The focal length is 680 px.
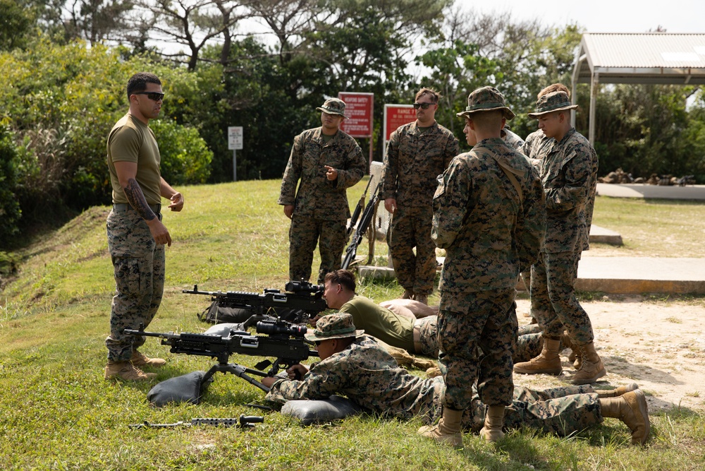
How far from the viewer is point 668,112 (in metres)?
28.0

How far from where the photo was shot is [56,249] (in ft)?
47.0

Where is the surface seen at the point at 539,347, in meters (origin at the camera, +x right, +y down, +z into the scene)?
(1.63, 0.97, 5.95)

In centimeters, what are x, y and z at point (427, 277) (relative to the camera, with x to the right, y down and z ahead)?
(83, 47, 755)

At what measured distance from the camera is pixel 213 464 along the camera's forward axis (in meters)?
3.76

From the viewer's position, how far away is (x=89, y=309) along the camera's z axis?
812 centimetres

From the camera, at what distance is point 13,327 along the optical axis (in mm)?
7734

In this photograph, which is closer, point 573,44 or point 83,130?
point 83,130

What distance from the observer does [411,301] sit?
7.08 meters

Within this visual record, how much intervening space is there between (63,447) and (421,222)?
4470 millimetres

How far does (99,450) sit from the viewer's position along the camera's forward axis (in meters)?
3.89

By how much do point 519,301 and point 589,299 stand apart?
2.86 ft

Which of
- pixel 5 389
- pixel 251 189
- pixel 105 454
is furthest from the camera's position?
pixel 251 189

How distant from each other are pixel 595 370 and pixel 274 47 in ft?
94.7

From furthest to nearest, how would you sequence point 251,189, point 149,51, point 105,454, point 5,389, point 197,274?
point 149,51 > point 251,189 > point 197,274 > point 5,389 > point 105,454

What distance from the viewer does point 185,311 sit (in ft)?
25.0

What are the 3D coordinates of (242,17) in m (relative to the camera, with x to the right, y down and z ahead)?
(-4.84, -9.61, 30.09)

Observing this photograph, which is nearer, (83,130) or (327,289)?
(327,289)

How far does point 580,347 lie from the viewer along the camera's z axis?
5438 mm

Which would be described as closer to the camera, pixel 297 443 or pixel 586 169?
pixel 297 443

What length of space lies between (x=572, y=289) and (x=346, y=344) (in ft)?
6.30

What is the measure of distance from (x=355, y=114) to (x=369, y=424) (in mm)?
12518

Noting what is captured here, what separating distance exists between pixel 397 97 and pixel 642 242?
18.7 m
